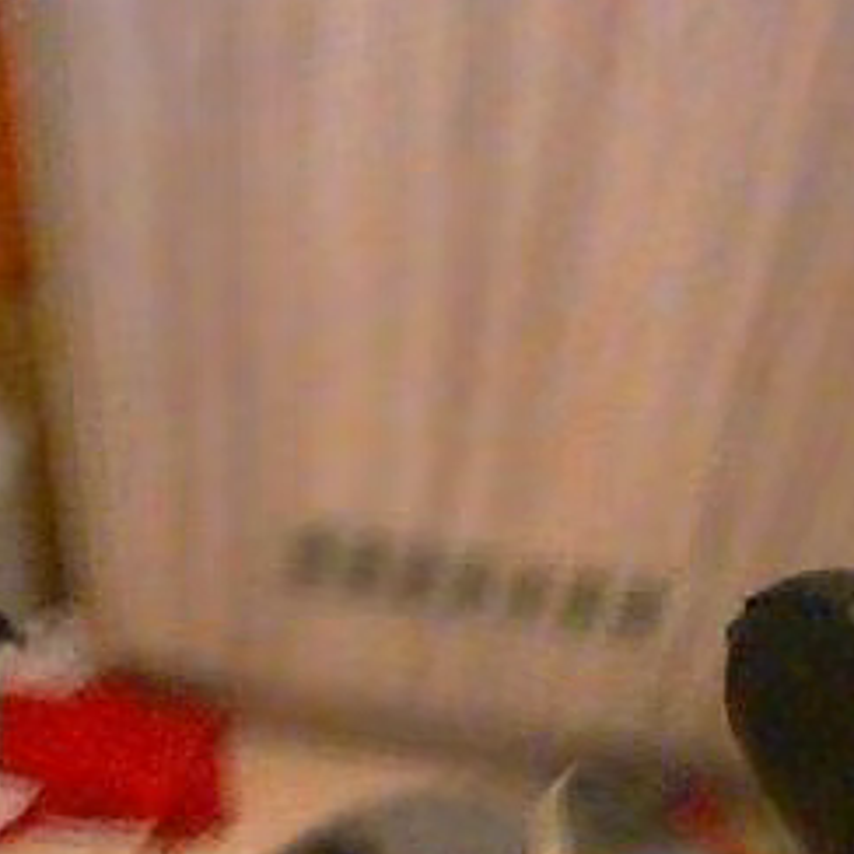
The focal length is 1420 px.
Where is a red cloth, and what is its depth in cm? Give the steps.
Pixel: (131, 754)
Opposite edges: (112, 677), (112, 820)
Span in pixels = 820 - 677 = 143 px
True span: about 10.3 cm
Depth = focal length * true span / span in pixels = 1420 * 10.3 / 143 = 102.3 cm
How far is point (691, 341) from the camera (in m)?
0.73
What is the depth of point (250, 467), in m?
0.85
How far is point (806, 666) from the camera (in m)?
0.10
